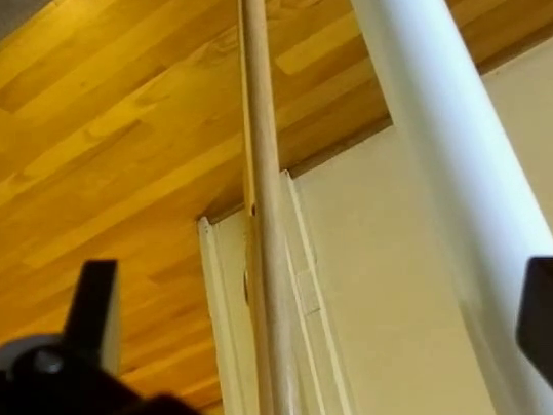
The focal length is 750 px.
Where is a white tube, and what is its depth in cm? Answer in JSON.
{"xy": [495, 234], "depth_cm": 25.8}
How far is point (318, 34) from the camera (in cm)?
124.6
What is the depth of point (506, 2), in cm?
122.6
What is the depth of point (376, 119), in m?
1.43
